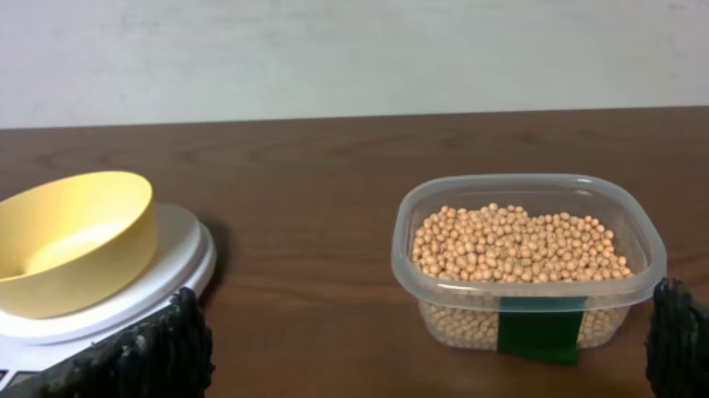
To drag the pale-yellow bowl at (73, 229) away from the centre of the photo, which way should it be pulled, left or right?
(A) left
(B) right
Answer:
(A) left
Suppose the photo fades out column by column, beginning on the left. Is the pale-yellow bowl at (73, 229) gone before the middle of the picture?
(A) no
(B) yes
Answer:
(B) yes
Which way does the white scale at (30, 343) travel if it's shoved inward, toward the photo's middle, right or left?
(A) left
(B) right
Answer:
(B) right
